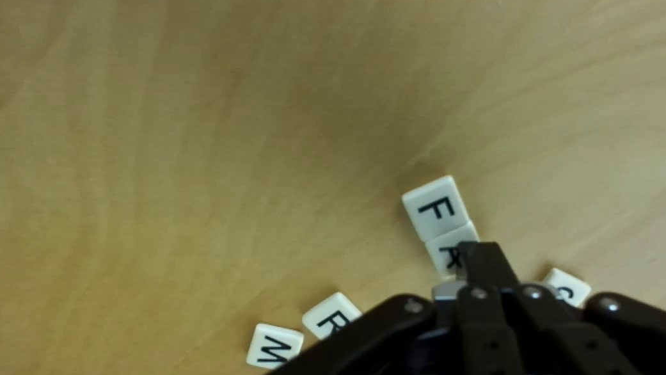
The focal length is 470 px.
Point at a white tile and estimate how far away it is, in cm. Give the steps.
Position in the image: (432, 201)
Edges: (410, 219), (460, 197)
Size in pixels = sqrt((460 - 410)^2 + (219 - 197)^2) = 55 px
Physical size ≈ 1.8 cm
Depth = focal length * physical size / size in pixels = 470 * 1.8 / 55 = 15.4 cm
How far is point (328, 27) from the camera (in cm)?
13.4
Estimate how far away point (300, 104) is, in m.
0.144
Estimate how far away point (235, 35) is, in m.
0.133
